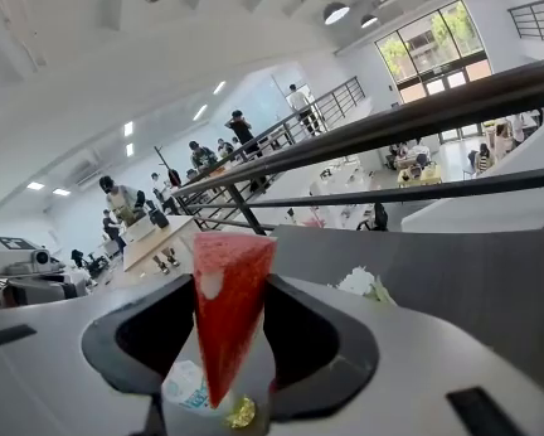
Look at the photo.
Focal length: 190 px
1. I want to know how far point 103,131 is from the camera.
Approximately 5.1 feet.
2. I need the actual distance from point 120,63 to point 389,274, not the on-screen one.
Approximately 10.6 feet.
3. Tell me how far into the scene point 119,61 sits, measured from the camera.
Approximately 4.8 feet.
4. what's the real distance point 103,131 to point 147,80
Approximately 3.1 feet.
